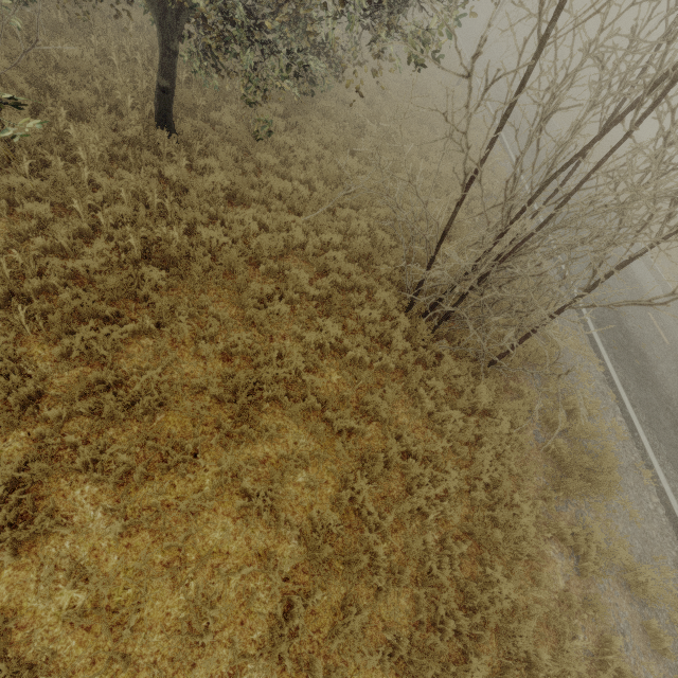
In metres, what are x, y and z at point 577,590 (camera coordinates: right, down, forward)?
(4.24, 4.47, 6.02)

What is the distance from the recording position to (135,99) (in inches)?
333

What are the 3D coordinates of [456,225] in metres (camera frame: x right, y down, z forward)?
(3.72, -3.62, 10.77)

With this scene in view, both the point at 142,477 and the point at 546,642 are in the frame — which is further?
the point at 546,642

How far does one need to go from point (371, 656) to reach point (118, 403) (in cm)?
475

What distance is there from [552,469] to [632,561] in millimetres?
2275

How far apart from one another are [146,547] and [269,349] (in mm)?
3464

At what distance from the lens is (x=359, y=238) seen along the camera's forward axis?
29.1 feet

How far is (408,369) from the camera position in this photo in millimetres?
7156

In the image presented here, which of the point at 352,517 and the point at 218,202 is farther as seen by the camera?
the point at 218,202

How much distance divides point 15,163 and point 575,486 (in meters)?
12.1

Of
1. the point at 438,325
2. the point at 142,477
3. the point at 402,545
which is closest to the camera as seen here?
the point at 142,477

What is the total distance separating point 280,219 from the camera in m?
8.18

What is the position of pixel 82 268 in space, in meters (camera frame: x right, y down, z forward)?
(-4.28, -1.17, 5.64)

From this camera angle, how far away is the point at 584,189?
5.39m

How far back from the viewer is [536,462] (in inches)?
285

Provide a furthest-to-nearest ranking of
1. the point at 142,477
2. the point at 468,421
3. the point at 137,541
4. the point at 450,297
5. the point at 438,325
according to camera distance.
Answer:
the point at 450,297 → the point at 438,325 → the point at 468,421 → the point at 142,477 → the point at 137,541

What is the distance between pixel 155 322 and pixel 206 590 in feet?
13.4

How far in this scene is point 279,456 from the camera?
18.0 feet

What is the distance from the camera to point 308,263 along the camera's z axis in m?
8.37

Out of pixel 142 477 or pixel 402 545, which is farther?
pixel 402 545

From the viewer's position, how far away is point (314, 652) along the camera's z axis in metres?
4.39

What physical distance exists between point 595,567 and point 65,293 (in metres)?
10.2
